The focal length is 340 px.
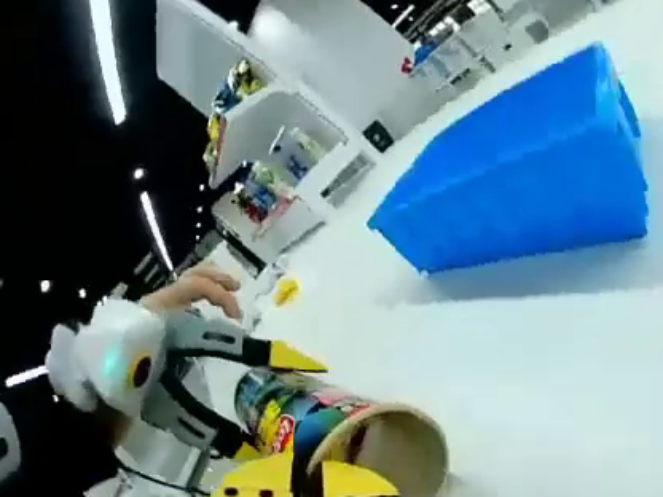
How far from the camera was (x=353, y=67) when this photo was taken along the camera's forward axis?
273.1 cm

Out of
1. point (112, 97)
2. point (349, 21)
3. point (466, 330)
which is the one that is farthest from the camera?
point (349, 21)

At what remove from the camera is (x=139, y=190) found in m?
4.310

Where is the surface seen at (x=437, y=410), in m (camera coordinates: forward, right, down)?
(0.174, 0.064, 0.093)

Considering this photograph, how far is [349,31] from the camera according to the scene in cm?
287.0

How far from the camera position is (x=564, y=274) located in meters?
0.168

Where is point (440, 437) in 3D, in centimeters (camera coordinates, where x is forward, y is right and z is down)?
(12.2, 4.8, 7.9)

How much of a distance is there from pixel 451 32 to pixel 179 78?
1959 millimetres

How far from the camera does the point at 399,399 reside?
0.209 meters

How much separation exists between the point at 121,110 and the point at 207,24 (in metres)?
1.751

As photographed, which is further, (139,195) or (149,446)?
(139,195)

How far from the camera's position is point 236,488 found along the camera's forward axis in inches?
2.80

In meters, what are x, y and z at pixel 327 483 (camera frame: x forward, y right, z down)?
(0.082, 0.000, 0.069)

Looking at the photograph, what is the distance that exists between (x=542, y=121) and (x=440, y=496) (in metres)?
0.318

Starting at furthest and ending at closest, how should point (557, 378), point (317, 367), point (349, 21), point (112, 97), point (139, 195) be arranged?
point (139, 195) > point (349, 21) > point (112, 97) > point (317, 367) > point (557, 378)

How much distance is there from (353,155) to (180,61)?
1.130 meters

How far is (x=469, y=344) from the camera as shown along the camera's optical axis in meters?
0.196

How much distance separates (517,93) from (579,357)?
253 mm

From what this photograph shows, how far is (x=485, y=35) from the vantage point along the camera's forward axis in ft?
6.333

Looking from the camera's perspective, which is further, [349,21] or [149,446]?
[349,21]

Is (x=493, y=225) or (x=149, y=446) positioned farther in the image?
(x=149, y=446)

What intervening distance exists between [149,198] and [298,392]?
5307 mm

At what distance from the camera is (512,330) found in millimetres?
173
